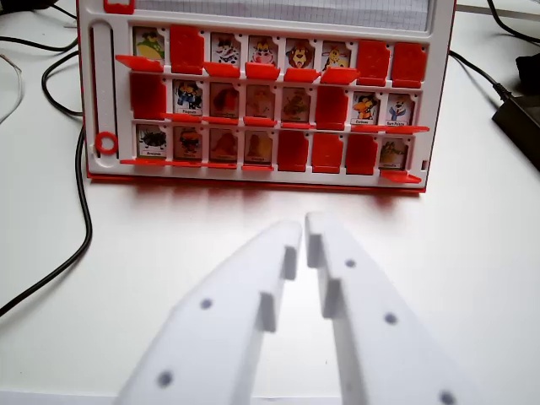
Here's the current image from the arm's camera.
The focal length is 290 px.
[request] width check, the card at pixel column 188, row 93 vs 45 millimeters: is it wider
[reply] No
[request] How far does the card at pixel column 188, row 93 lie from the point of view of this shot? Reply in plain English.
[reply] 250 millimeters from the camera.
